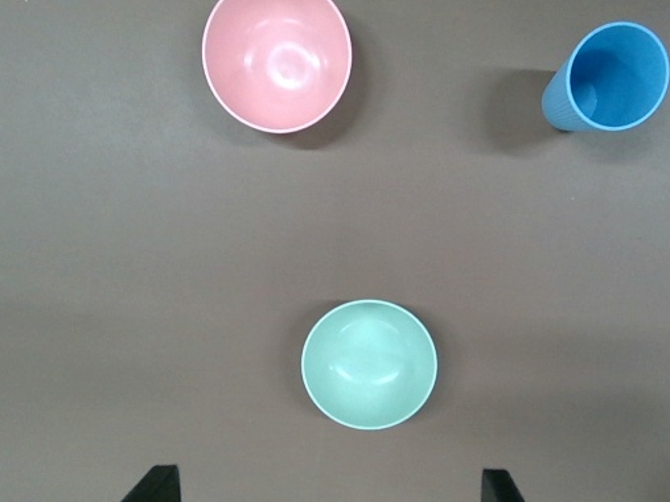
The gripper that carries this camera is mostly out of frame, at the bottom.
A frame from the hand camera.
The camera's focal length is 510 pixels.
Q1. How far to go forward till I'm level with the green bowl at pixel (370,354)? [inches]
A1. approximately 15.0 in

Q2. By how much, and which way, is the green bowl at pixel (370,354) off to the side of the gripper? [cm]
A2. 1.6 cm to the right

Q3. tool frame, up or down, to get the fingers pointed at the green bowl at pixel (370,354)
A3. down

